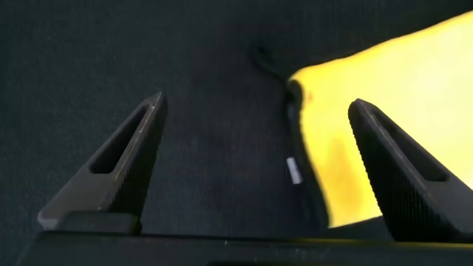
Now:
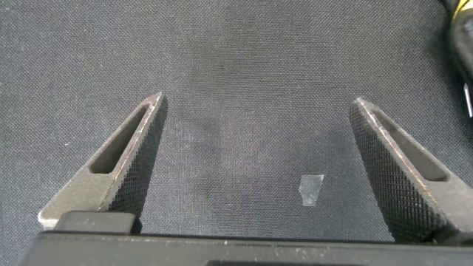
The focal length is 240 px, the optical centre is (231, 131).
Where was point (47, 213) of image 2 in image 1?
on the gripper
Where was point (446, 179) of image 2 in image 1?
on the gripper
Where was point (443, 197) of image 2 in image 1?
on the gripper
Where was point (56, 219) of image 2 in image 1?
on the gripper
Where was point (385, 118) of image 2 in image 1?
on the gripper
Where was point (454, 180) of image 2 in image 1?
on the gripper
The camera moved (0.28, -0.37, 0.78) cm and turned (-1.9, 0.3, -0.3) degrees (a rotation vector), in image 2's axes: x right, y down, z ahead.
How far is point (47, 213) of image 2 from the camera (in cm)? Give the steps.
Match in image 1: it moves with the camera, so can't triangulate
Depth ≈ 6.7 cm
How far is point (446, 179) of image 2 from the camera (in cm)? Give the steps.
Match in image 1: it moves with the camera, so can't triangulate
Depth ≈ 8.0 cm
